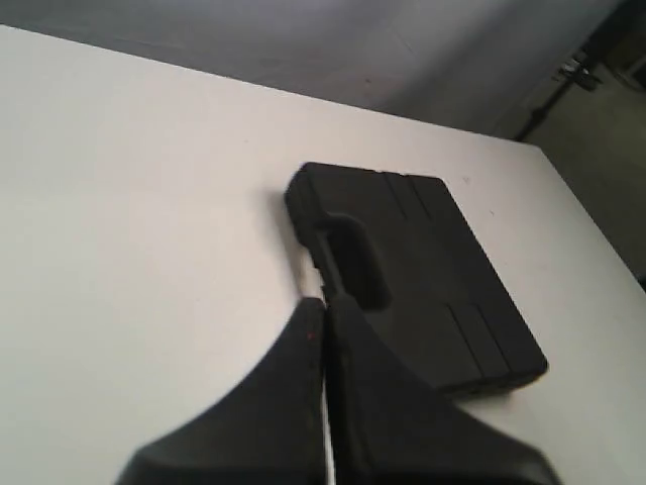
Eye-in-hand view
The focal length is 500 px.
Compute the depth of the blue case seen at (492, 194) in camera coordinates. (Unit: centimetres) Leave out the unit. Can't see any blue case
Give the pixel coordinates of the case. (424, 274)
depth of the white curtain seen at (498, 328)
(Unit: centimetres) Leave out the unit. No white curtain in this image
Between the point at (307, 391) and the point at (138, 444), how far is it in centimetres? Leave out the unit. 32.6
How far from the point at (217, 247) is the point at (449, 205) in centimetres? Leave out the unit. 29.2
